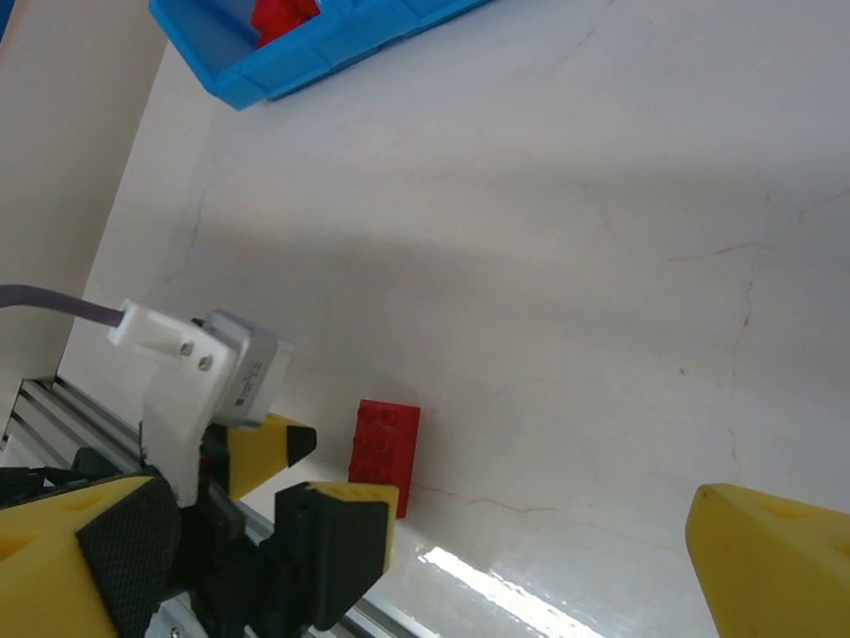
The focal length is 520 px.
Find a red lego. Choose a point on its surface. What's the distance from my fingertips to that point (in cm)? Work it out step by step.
Where the fingertips would meet: at (430, 505), depth: about 9.4 cm
Red lego: at (388, 425), depth: about 29.9 cm
Ahead = object depth - fingertip depth = 29.9 - 9.4 = 20.5 cm
Right of the fingertips: about -2.1 cm
Down from the fingertips: about 2.7 cm
Total distance = sqrt(ahead^2 + right^2 + down^2) = sqrt(20.5^2 + (-2.1)^2 + 2.7^2) = 20.8 cm
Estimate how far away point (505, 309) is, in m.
0.293
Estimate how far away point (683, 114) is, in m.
0.260
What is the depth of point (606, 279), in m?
0.264
